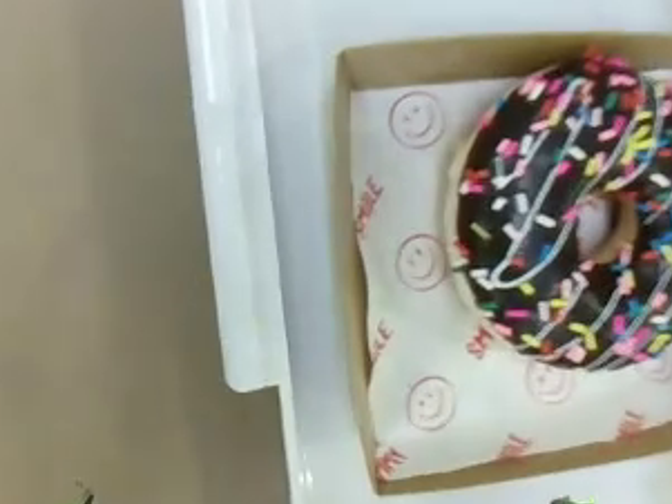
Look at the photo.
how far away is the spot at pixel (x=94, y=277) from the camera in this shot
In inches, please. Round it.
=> Close to 10 inches.
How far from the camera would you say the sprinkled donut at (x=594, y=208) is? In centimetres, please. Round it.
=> The depth is 24 centimetres.
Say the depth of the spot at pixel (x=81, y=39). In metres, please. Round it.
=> About 0.23 metres from the camera.
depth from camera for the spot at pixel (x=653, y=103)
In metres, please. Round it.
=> Around 0.22 metres.
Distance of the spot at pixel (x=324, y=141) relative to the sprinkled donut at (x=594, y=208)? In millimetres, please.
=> 85 millimetres
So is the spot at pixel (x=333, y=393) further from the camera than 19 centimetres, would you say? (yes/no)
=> yes
